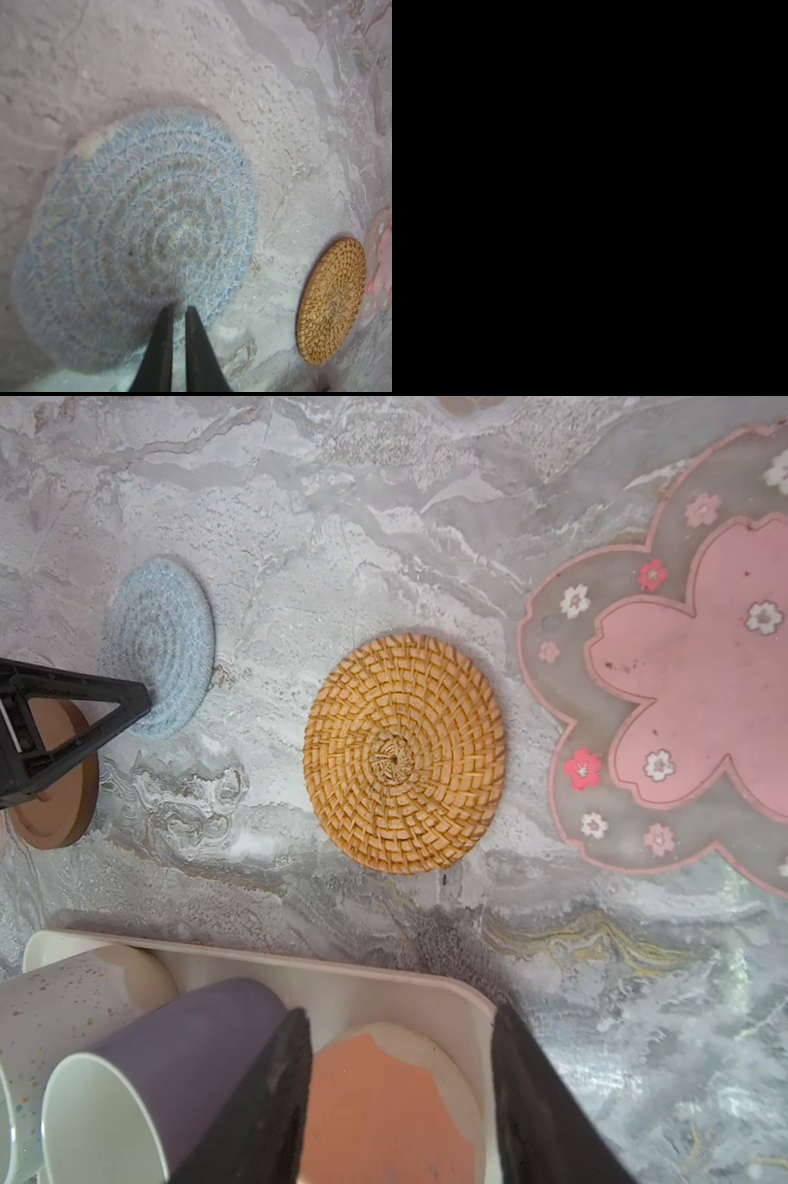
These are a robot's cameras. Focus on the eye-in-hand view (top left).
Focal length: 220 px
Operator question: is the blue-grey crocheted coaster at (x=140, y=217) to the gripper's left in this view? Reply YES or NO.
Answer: YES.
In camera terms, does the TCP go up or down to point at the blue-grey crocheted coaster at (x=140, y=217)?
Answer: Up.
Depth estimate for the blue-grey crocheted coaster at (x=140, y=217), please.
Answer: 0.08m.
